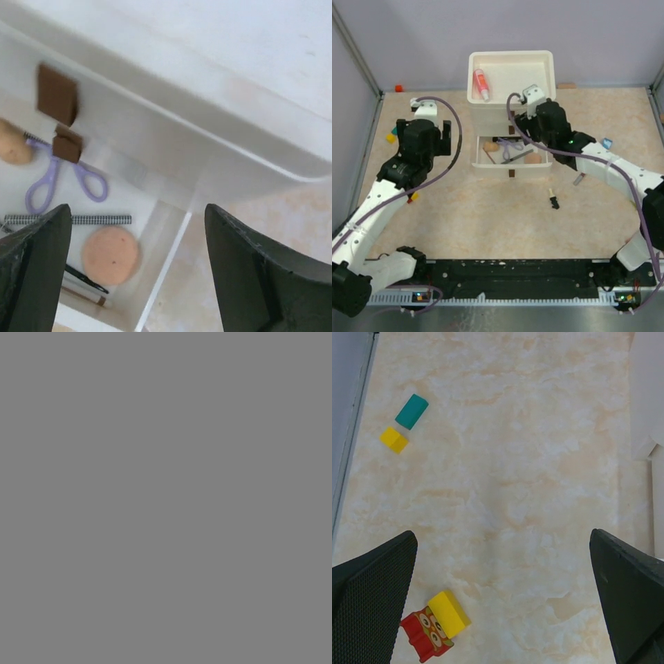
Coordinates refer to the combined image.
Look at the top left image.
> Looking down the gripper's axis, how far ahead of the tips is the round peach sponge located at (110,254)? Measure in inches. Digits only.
1.9
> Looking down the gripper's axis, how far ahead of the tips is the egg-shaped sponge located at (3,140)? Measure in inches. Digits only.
5.1
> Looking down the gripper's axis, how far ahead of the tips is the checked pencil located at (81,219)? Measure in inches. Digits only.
3.3
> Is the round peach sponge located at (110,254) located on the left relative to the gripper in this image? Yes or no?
Yes.
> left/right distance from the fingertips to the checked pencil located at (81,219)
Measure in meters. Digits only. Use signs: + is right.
-0.065
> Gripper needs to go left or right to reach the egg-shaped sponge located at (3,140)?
left
